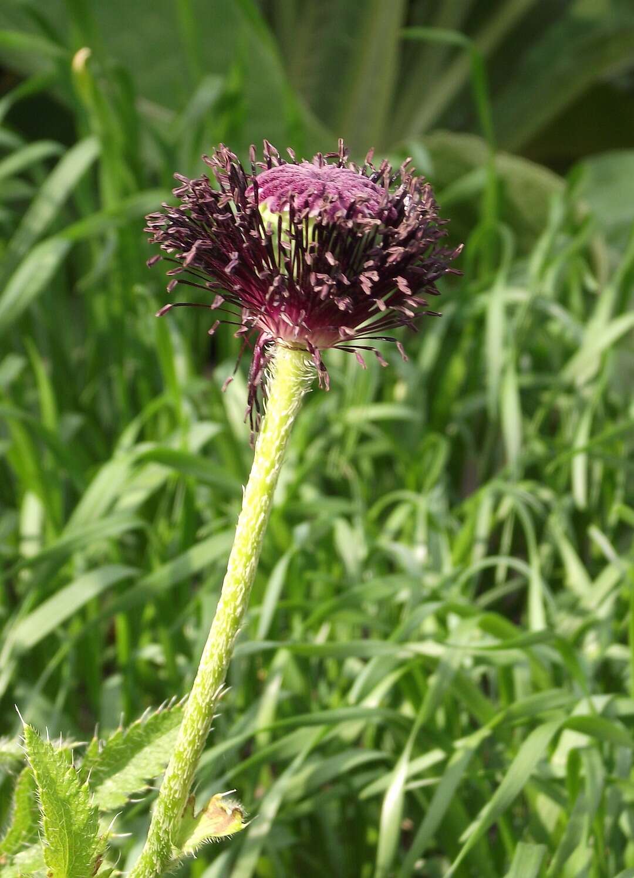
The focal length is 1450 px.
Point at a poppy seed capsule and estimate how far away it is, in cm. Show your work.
Location: (306, 251)
Endpoints: (151, 238), (457, 272)
Size in pixels = √((457 − 151)² + (272 − 238)²) = 308 px
True size ≈ 5.3 cm
Depth = focal length × true size / size in pixels = 1450 × 5.3 / 308 = 25.0 cm
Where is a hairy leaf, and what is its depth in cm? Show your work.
Location: (131, 757)
Endpoints: (94, 793), (182, 709)
Size in pixels = √((182 − 94)² + (793 − 709)²) = 122 px
True size ≈ 2.4 cm
Depth = focal length × true size / size in pixels = 1450 × 2.4 / 122 = 28.5 cm
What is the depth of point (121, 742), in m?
0.283
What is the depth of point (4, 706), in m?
0.405
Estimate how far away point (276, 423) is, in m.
0.251
